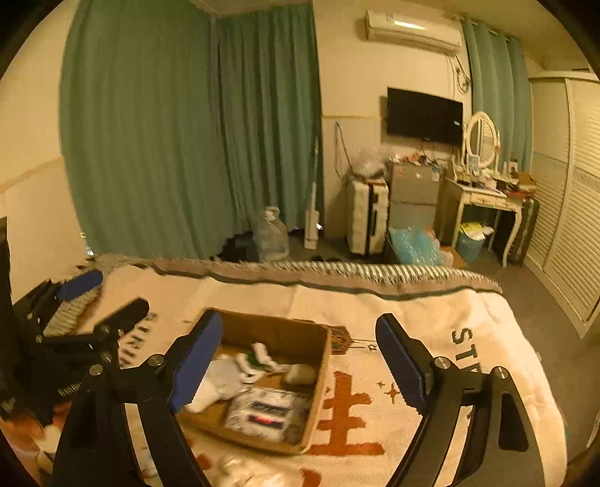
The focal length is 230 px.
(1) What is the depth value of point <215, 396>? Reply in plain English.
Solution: In this image, the depth of point <215, 396> is roughly 0.28 m.
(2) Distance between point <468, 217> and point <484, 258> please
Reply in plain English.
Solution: Point <468, 217> and point <484, 258> are 0.45 m apart.
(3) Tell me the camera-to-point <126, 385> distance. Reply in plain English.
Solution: The camera sees point <126, 385> at a depth of 0.06 m.
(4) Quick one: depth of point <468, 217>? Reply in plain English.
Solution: In camera coordinates, point <468, 217> has a depth of 1.65 m.
